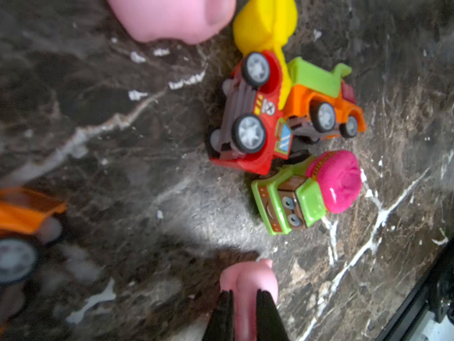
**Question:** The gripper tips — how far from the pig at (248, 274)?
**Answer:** The fingertips are 0.5 inches from the pig at (248, 274).

